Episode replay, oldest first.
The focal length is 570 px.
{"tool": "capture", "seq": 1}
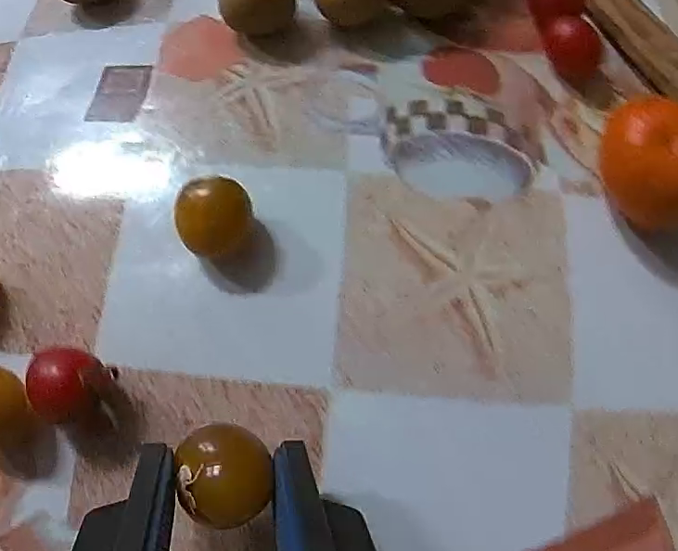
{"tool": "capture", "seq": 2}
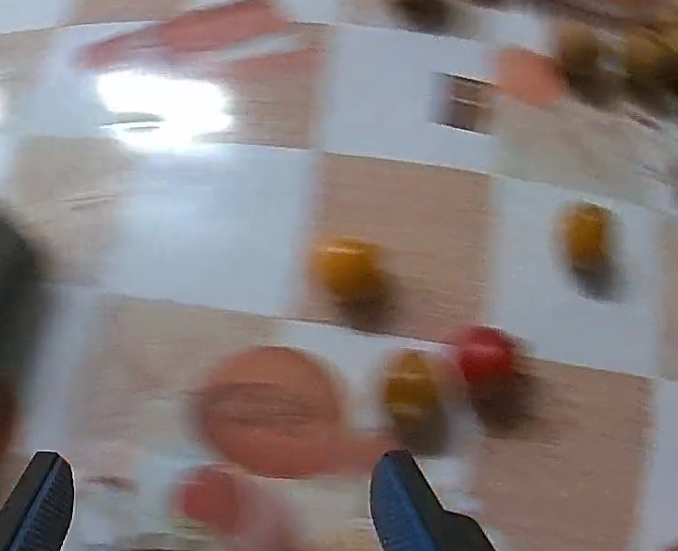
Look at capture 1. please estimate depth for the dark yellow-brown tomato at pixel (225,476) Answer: 109mm
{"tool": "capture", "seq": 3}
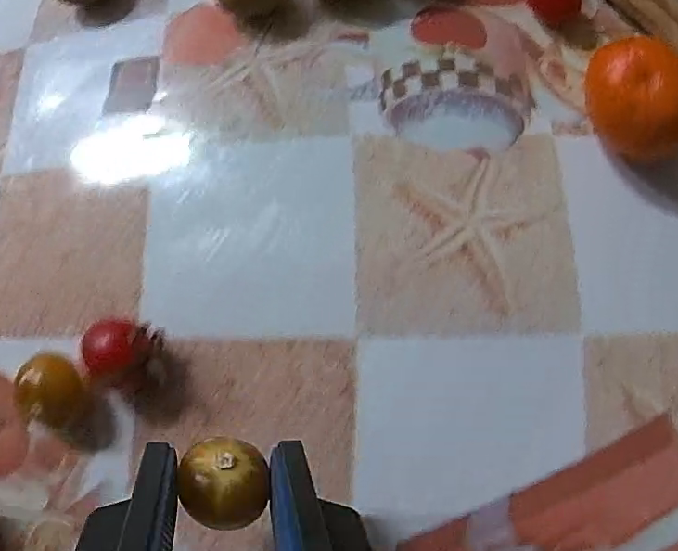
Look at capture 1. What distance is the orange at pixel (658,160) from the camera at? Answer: 137mm
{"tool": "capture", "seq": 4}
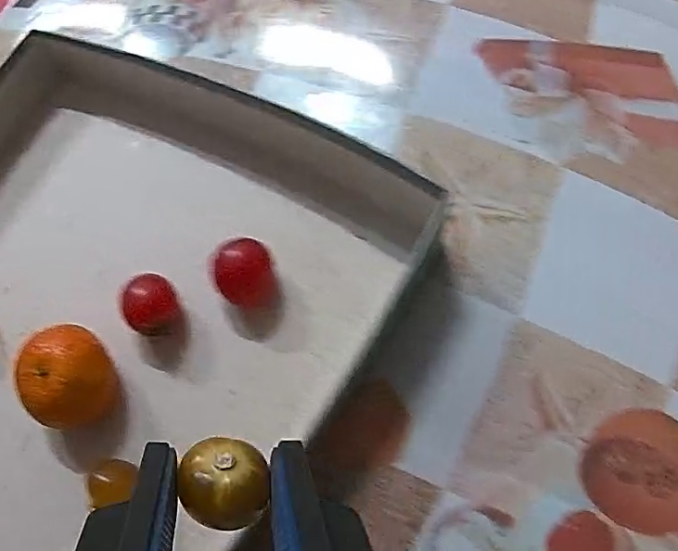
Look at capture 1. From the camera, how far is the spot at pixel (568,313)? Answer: 151mm
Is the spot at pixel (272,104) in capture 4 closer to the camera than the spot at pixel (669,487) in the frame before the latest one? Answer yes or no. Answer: no
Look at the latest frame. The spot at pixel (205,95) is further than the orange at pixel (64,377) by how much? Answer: 39mm
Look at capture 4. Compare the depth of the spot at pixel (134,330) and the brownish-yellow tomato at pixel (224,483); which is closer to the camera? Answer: the brownish-yellow tomato at pixel (224,483)
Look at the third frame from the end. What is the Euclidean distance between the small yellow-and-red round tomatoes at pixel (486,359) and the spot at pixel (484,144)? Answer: 85mm
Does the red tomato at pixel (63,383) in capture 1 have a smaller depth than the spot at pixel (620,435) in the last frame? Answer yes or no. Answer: yes
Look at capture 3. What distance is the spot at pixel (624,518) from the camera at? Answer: 138mm
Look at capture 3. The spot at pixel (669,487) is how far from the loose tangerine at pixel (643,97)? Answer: 109mm
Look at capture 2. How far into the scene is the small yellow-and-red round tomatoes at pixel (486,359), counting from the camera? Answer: 162mm
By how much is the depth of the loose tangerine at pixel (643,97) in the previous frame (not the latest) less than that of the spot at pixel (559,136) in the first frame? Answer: 29mm
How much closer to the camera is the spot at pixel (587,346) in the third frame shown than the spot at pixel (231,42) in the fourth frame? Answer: 95mm
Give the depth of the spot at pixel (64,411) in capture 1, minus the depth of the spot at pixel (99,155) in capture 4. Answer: -109mm
